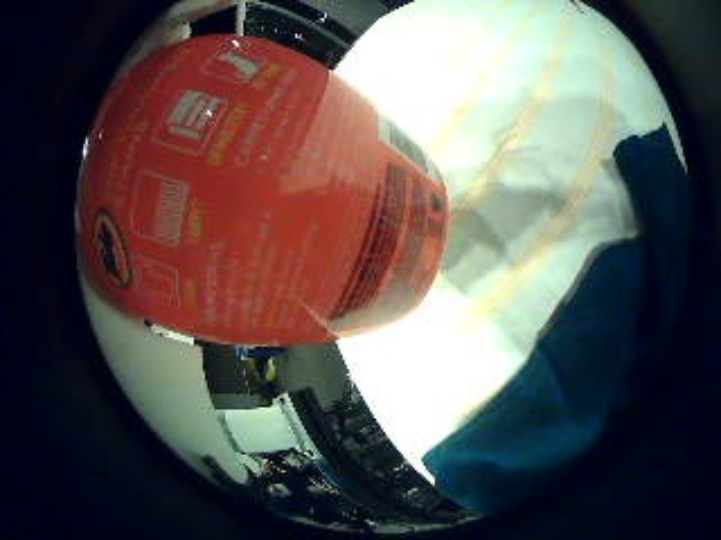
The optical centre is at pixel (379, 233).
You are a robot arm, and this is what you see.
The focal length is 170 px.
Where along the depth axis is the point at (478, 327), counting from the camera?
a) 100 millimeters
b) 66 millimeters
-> a
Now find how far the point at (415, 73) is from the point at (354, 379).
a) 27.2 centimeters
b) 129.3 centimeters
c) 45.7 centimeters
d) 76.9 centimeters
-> c
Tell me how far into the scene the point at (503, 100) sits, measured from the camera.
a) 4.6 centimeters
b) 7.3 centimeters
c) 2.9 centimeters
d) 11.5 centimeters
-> d
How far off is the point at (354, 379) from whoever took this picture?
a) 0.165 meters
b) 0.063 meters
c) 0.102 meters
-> a
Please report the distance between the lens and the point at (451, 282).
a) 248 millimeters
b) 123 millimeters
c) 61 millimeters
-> b
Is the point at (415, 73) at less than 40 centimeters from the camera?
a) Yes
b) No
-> a
